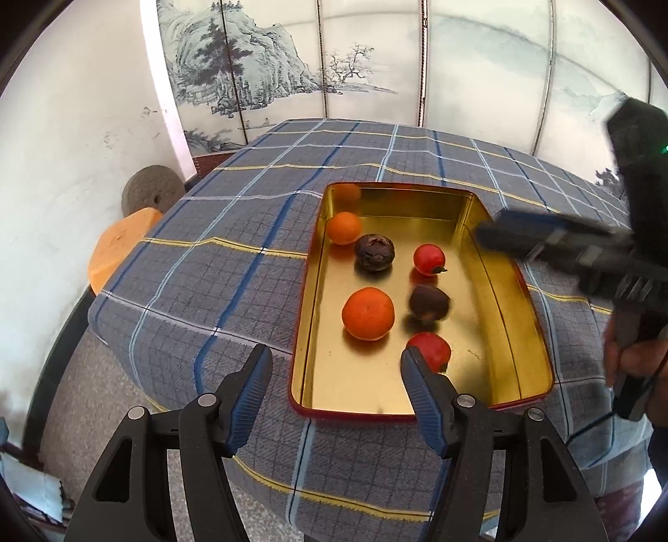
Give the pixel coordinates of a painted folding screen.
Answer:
(376, 54)

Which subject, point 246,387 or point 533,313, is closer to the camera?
point 246,387

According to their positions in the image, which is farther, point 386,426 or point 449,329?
point 449,329

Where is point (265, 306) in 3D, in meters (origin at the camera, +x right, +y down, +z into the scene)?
(-0.063, 0.022, 0.228)

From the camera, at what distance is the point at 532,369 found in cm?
14.1

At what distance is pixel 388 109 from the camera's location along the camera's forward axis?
2.829 ft

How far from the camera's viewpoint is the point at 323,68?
874mm

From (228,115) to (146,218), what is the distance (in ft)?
2.884

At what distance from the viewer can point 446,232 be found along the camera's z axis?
28.1cm

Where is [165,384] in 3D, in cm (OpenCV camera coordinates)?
(-16.0, 9.7, 18.9)

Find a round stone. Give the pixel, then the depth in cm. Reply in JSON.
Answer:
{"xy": [153, 196], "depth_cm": 119.5}

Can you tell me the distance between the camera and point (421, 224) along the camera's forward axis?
0.955 ft

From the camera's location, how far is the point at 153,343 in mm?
201

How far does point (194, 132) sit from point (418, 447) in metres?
1.821

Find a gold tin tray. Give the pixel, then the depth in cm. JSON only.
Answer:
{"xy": [514, 371], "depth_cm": 16.8}

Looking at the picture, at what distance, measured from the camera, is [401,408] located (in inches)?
6.48

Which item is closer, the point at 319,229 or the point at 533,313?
the point at 533,313

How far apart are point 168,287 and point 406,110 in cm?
101.2

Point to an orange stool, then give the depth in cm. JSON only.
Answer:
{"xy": [121, 246], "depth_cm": 58.5}

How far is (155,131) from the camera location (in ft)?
3.692

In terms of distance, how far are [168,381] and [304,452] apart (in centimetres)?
14.0
